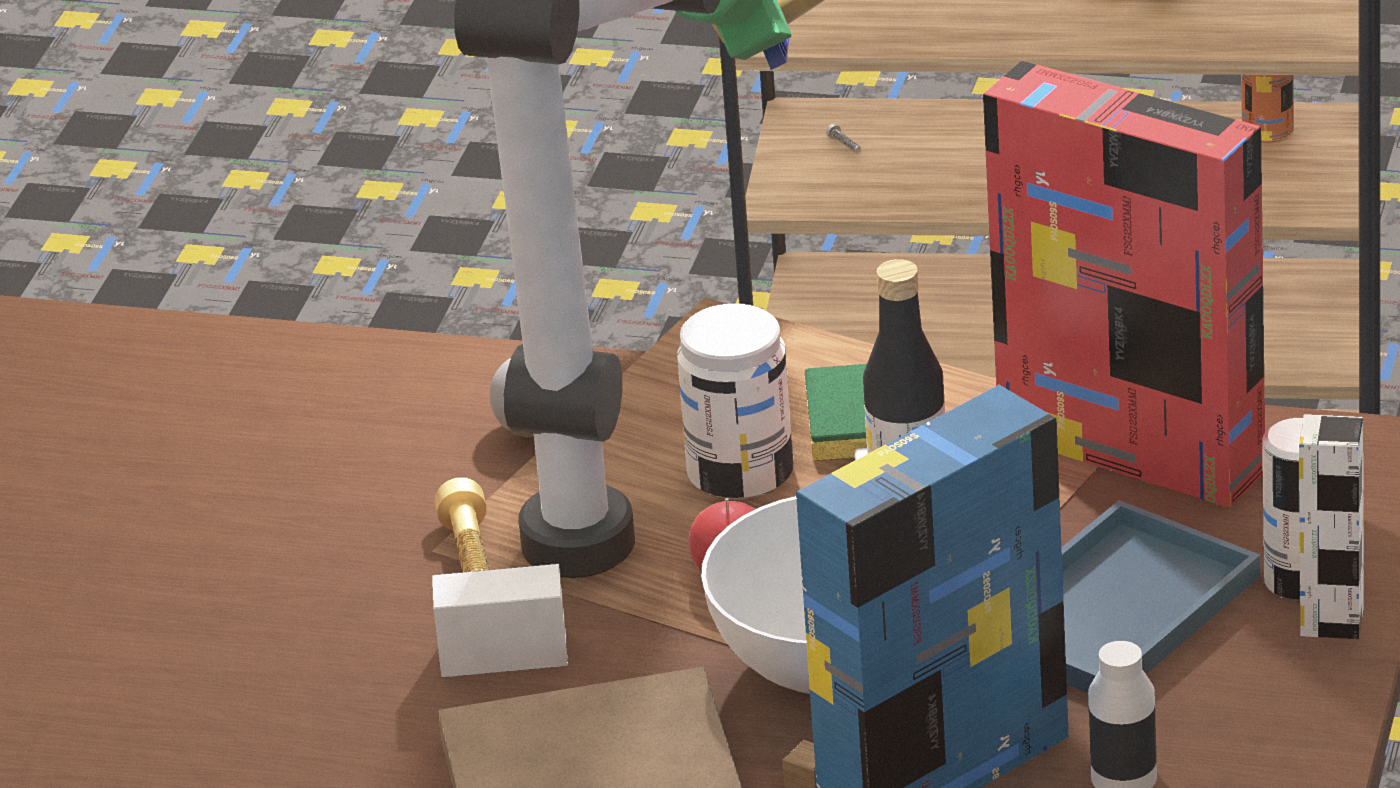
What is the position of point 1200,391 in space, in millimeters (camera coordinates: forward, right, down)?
(4154, 376, -2)

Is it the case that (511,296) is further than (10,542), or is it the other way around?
(511,296)

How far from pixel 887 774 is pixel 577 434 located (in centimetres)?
41.2

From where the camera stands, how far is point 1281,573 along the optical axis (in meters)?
4.08

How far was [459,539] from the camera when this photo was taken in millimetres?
4188

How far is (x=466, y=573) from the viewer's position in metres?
4.09

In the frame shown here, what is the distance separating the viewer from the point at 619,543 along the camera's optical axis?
4177mm

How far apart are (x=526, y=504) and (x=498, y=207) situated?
7.254ft

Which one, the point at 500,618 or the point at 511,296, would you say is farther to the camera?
the point at 511,296

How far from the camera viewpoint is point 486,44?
3917 mm

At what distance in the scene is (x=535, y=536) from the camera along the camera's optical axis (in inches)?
164.23

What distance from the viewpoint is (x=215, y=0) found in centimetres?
684.2

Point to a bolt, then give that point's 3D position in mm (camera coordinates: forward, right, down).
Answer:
(464,520), at (4203, -179, 96)

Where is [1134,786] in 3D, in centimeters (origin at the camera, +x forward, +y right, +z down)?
(391.1, 30.7, 27.7)

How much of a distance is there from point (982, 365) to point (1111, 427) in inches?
57.26

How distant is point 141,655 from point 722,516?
0.45 meters

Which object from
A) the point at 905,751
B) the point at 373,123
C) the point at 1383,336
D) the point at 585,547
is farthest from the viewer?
the point at 373,123

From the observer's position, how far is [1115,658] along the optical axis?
386.9 centimetres

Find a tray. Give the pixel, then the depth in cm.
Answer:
[1143,586], 411.9 cm
